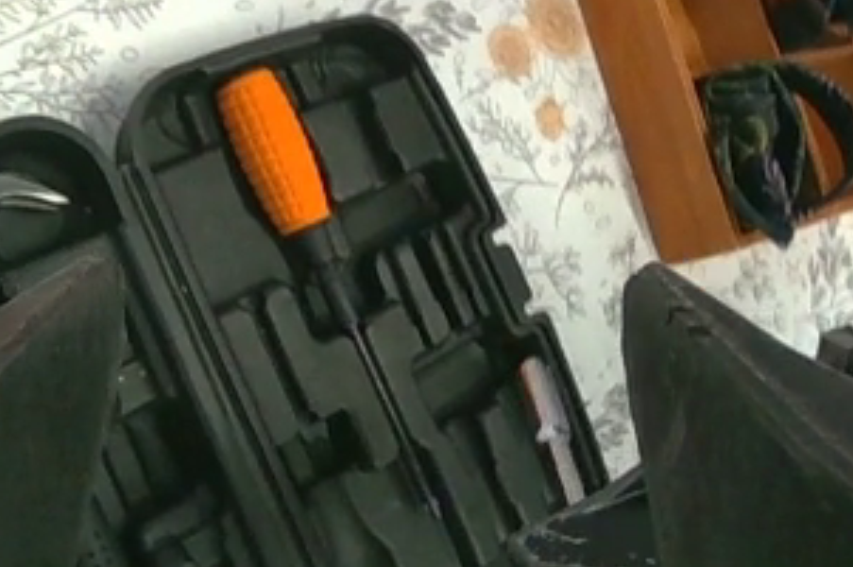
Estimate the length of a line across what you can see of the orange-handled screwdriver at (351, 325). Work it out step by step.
Actual span ≈ 18.4 cm
Opposite edges: (240, 74), (436, 515)
Apparent span = √((436 - 240)² + (515 - 74)²) = 483 px
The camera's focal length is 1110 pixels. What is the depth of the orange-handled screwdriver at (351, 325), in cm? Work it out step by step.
Depth = focal length × actual span / apparent span = 1110 × 18.4 / 483 = 42.3 cm
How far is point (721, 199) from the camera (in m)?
0.53
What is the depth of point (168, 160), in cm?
41.2
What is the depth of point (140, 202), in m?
0.38
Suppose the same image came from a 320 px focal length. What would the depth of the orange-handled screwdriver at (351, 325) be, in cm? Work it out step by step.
Depth = focal length × actual span / apparent span = 320 × 18.4 / 483 = 12.2 cm
